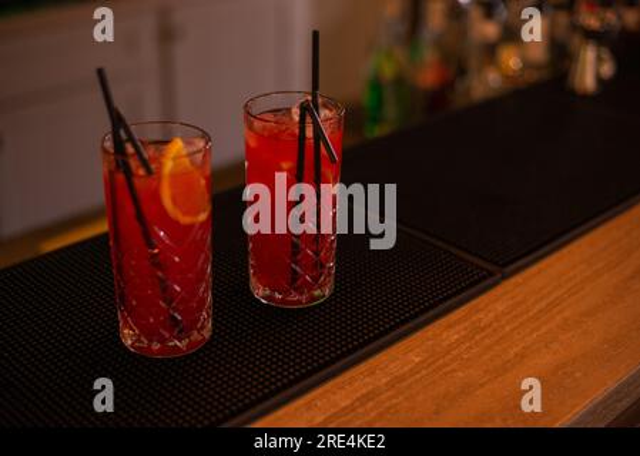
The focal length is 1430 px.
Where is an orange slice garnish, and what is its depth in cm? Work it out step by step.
Position in the image: (183, 185)
Opposite edges: (171, 140), (193, 224)
Size in pixels = √((193 − 171)² + (224 − 140)²) = 87 px
True size ≈ 5.8 cm
Distance = focal length × true size ÷ size in pixels = 1430 × 5.8 ÷ 87 = 95.3 cm
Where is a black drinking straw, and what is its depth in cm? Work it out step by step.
Position in the image: (134, 194)
Opposite edges: (100, 69), (177, 331)
Size in pixels = √((177 − 100)² + (331 − 69)²) = 273 px
True size ≈ 17.8 cm
Distance = focal length × true size ÷ size in pixels = 1430 × 17.8 ÷ 273 = 93.2 cm
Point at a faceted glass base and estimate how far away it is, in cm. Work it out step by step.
Position in the image: (167, 344)
Opposite edges: (123, 342), (210, 337)
Size in pixels = √((210 − 123)² + (342 − 337)²) = 87 px
True size ≈ 6.1 cm
Distance = focal length × true size ÷ size in pixels = 1430 × 6.1 ÷ 87 = 100.3 cm
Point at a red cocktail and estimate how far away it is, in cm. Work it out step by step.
Position in the image: (160, 240)
Opposite edges: (160, 123), (163, 354)
Size in pixels = √((163 − 160)² + (354 − 123)²) = 231 px
True size ≈ 15.7 cm
Distance = focal length × true size ÷ size in pixels = 1430 × 15.7 ÷ 231 = 97.2 cm
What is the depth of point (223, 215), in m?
1.215
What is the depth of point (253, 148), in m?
1.031
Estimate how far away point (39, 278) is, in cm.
109.5
